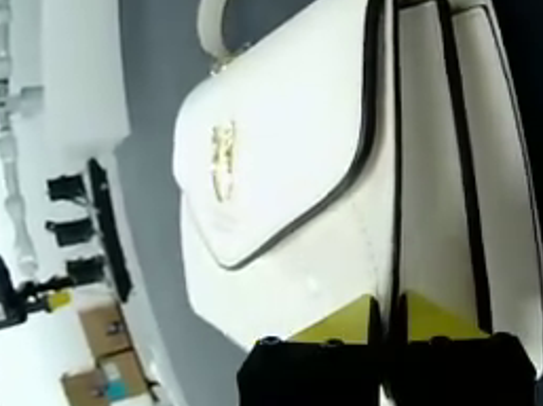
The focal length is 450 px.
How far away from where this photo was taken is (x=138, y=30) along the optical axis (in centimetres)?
58.2

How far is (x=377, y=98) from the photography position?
11.0 cm

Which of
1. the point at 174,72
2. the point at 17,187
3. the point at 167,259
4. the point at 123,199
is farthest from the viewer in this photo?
the point at 17,187

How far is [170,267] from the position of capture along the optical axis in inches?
25.33

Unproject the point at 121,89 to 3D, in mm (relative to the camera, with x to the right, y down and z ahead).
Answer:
(-260, -177, 712)

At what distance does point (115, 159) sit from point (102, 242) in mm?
1220

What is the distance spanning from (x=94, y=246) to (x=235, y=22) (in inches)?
94.11

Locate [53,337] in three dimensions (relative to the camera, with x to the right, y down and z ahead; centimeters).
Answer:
(-149.0, 92.7, 266.7)

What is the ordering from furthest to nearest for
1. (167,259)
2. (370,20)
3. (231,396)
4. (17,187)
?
(17,187), (167,259), (231,396), (370,20)

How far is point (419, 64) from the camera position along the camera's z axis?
117mm

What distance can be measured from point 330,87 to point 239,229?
0.08m

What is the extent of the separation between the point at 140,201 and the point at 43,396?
8.813ft

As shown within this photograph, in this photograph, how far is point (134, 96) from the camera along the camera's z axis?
65.1cm

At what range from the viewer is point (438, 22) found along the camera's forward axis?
0.381ft

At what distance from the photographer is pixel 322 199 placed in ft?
0.42

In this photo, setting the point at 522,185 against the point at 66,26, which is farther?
the point at 66,26

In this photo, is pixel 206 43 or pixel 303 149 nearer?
pixel 303 149

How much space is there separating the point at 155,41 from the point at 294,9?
328 millimetres

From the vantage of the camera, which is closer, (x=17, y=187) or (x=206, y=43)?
(x=206, y=43)

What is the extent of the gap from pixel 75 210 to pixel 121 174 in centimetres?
178.4

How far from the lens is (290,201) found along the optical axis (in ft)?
0.48

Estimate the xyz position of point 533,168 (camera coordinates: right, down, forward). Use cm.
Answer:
(8.1, -0.9, 12.2)

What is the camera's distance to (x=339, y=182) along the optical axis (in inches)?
4.76
